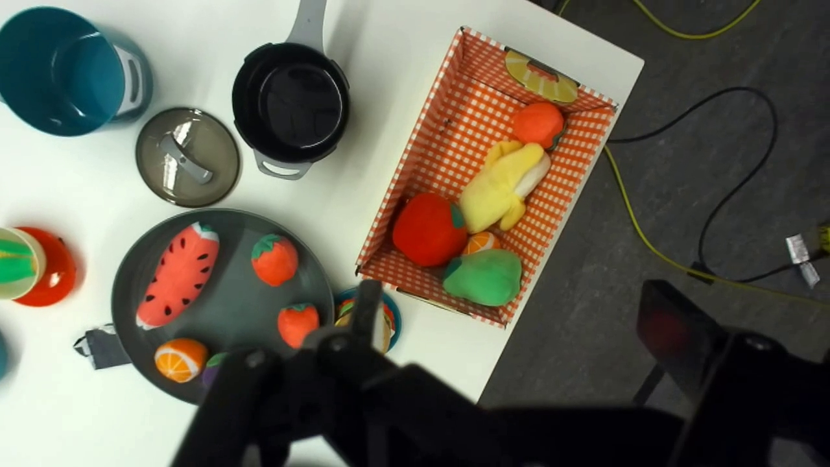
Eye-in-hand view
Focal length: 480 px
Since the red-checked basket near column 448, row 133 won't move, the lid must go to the right in the image to meet it.
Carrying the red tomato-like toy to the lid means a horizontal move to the left in the frame.
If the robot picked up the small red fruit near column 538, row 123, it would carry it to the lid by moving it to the left in the frame.
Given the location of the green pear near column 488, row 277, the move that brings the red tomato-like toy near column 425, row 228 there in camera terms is 6.4 cm to the right, 5.0 cm down and 1.9 cm back.
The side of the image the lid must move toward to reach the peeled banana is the right.
